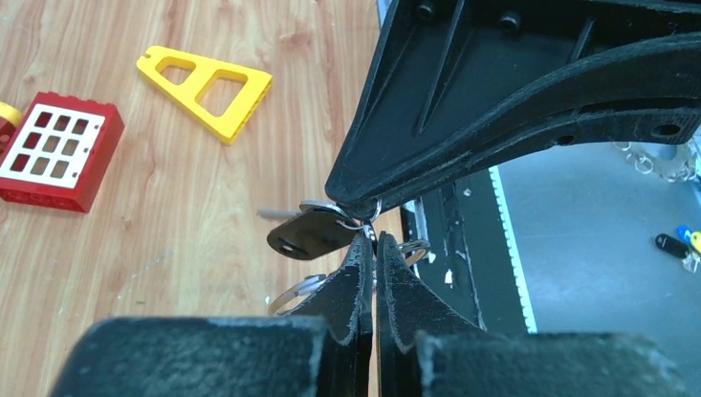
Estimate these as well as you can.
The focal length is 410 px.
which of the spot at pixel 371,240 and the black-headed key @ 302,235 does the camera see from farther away black-headed key @ 302,235
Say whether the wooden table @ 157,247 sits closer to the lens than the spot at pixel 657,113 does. no
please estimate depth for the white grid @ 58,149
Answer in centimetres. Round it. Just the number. 36
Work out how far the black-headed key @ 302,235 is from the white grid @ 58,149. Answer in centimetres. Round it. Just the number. 31
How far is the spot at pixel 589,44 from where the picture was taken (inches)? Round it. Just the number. 4
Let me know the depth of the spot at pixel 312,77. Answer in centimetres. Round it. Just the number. 50
